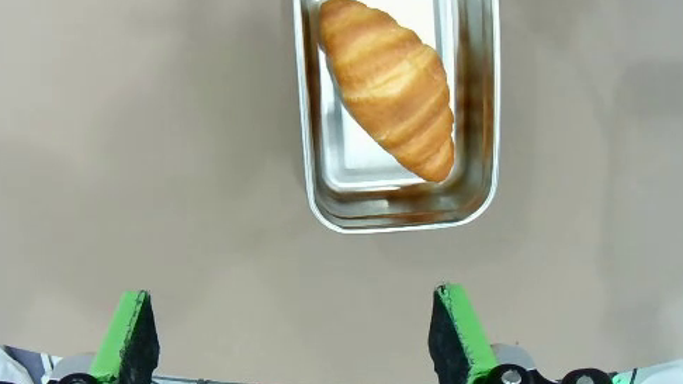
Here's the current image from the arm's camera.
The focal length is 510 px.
The overall length of the bread croissant at (x=391, y=76) works out to 12.7cm.
Side to side, the width of the bread croissant at (x=391, y=76) is about 6.8cm.
